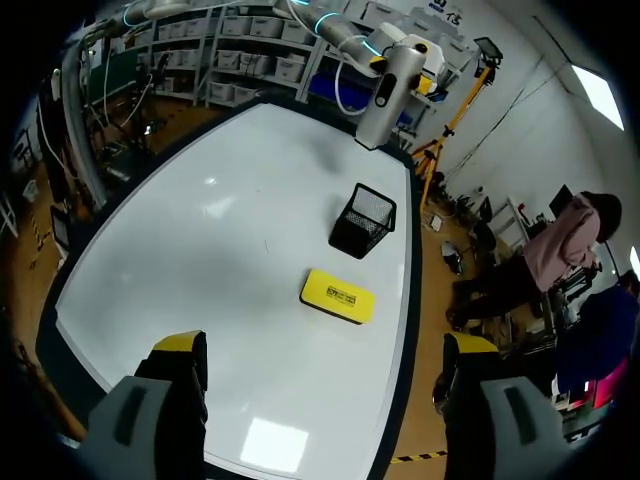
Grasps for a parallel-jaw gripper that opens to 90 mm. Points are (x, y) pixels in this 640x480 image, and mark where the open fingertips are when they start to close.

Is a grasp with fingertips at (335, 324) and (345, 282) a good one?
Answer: Yes

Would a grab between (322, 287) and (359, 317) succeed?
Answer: No

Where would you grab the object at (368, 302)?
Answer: [[316, 319], [335, 275]]

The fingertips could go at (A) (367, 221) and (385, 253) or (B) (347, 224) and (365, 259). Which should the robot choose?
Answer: A

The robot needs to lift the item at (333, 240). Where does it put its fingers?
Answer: [[339, 211], [386, 241]]

